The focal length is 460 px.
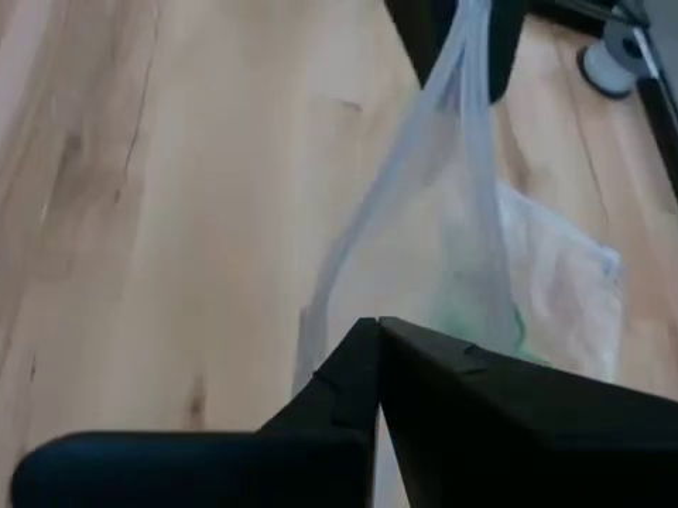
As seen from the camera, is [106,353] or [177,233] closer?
[106,353]

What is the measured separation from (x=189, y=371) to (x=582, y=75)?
0.454 meters

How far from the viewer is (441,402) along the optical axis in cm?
6.5

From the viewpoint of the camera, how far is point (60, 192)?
0.233 m

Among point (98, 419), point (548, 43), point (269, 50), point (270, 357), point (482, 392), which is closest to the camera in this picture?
point (482, 392)

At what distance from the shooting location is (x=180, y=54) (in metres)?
0.294

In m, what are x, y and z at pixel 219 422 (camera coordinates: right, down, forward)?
(-0.057, 0.081, 0.218)

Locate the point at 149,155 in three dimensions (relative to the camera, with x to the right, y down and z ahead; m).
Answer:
(-0.108, -0.056, 0.259)

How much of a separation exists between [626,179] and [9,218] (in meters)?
0.463

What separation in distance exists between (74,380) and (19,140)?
13.1 cm

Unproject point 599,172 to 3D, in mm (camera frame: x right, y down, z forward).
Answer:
(227, -71, 402)

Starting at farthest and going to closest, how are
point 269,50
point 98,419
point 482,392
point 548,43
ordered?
point 548,43 → point 269,50 → point 98,419 → point 482,392

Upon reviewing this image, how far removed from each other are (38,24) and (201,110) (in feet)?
0.345

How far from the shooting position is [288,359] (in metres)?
0.241

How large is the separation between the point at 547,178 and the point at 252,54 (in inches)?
9.77

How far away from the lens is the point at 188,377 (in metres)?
0.220

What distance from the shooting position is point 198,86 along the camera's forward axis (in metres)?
0.288

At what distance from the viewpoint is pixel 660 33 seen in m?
2.220

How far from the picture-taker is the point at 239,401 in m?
0.224

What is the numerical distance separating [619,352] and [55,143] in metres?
0.385

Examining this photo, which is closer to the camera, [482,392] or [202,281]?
[482,392]

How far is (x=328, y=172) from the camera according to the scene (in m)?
0.297

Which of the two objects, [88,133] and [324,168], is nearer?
[88,133]
